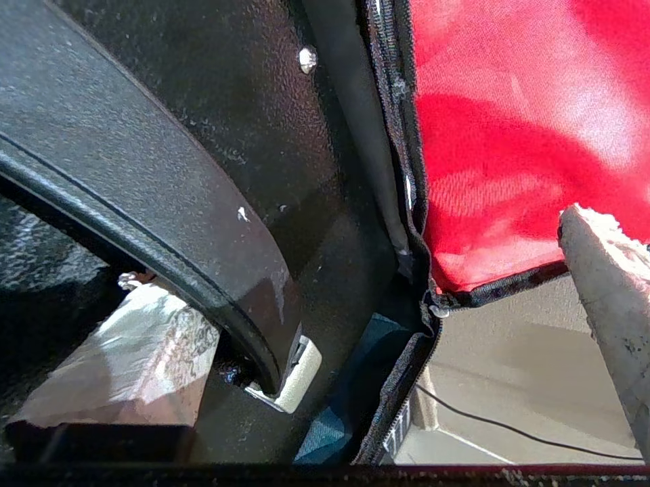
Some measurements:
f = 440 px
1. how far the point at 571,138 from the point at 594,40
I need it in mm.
About 38 mm.
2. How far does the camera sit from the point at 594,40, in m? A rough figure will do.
About 0.15 m.
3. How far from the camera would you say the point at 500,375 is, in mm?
About 517 mm.
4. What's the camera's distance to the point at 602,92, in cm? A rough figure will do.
About 16 cm.
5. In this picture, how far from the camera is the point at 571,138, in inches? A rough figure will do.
About 7 in.
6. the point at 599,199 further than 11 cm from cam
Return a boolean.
True
